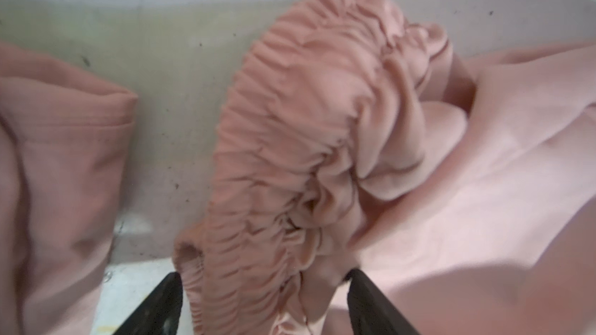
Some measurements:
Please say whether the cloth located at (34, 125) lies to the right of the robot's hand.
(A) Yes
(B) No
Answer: (B) No
